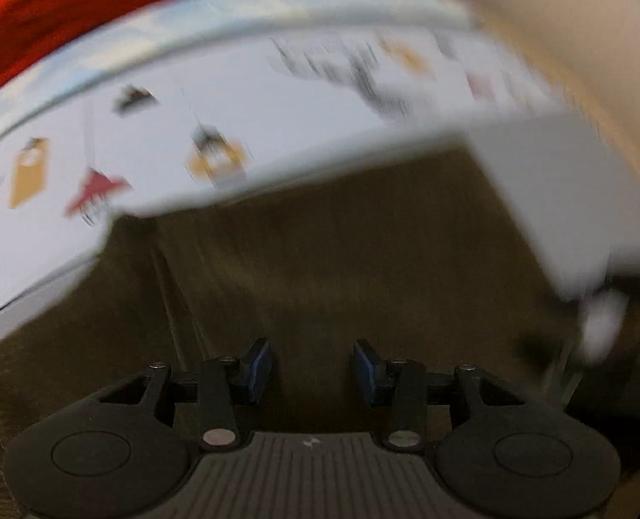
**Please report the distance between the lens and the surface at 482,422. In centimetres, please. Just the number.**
6.0

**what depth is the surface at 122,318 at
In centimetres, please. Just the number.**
17.3

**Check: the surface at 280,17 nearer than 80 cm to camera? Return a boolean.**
true

